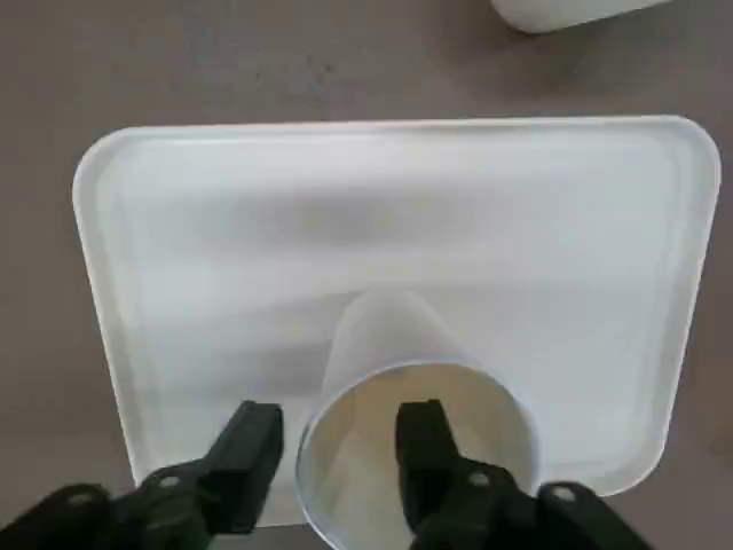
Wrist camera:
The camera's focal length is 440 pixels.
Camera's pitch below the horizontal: 74°
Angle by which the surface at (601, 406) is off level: 1°
